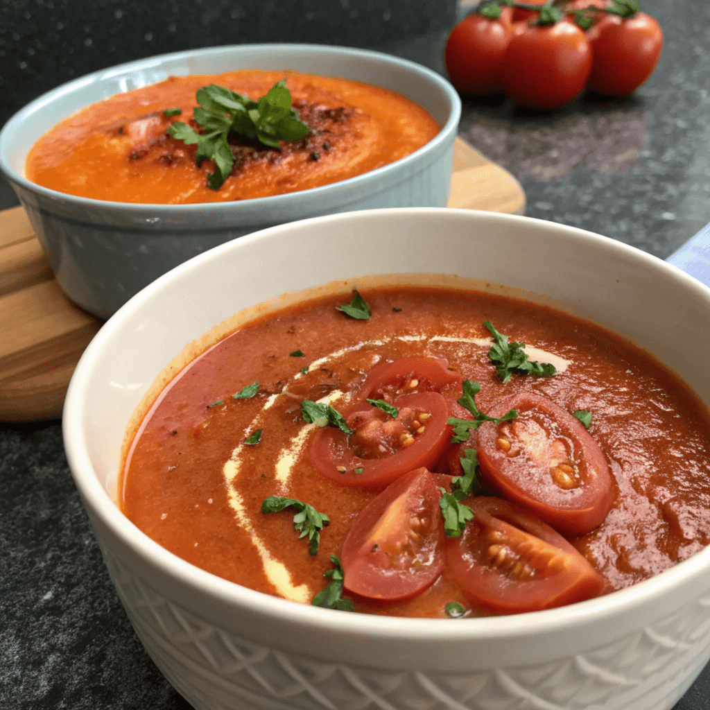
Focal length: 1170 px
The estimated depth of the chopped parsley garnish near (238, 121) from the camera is 364 mm.
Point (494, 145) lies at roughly 498 mm from the camera.
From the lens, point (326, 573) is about 235 mm away.
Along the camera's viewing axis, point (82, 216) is 323 mm out.
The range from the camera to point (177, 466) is 263 mm.
